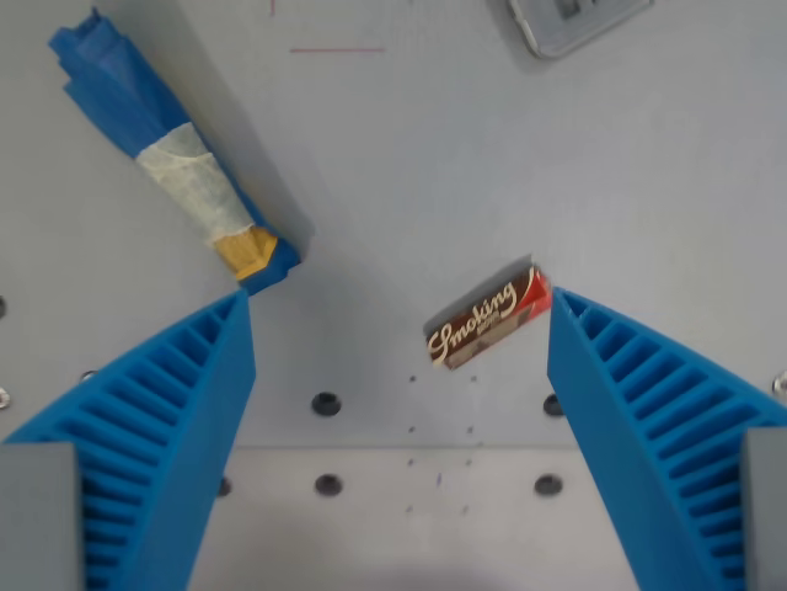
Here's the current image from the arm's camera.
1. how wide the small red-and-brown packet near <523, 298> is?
About 2.5 cm, judging by the image.
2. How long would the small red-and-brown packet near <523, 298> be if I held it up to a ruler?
Around 7.6 cm, longest side.
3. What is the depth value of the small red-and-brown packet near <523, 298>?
40.1 cm.
